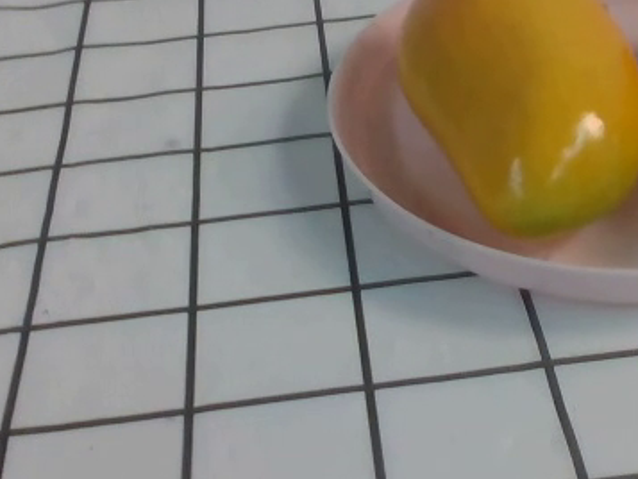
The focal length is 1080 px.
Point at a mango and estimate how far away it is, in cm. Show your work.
Pixel: (522, 83)
Edge pixels: (439, 145), (618, 26)
Size in pixels = sqrt((618 - 439)^2 + (145 - 26)^2) = 215 px
Physical size: about 6.1 cm
Distance = focal length * physical size / size in pixels = 1080 * 6.1 / 215 = 30.6 cm
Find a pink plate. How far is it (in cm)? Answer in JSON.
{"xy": [612, 267], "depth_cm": 30.5}
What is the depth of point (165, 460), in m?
0.273
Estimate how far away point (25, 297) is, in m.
0.324
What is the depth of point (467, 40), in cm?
32.0
